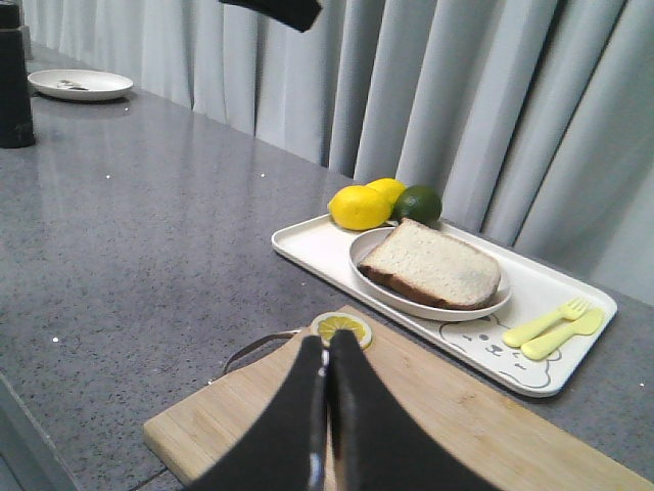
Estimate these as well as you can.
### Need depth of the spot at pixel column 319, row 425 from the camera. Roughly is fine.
3in

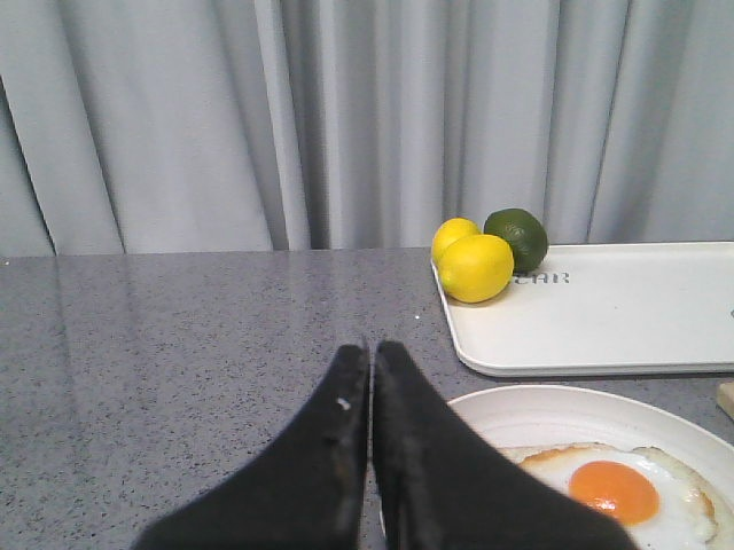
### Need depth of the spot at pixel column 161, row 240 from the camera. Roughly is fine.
30in

